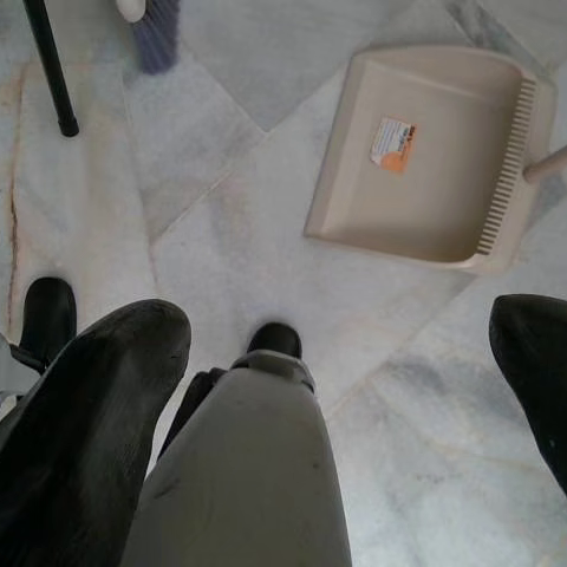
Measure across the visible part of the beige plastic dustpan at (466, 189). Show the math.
Actual size ≈ 25.5 cm
Endpoints: (447, 266), (500, 54)
Size in pixels = √((500 − 447)² + (266 − 54)²) = 219 px
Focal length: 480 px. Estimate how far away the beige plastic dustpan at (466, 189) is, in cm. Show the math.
Depth = focal length × actual size / size in pixels = 480 × 25.5 / 219 = 55.9 cm
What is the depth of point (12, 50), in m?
0.653
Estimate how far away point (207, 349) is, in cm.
64.5
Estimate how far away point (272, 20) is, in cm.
63.3
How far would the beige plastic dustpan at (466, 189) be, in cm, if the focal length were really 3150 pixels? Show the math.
Depth = focal length × actual size / size in pixels = 3150 × 25.5 / 219 = 366.8 cm
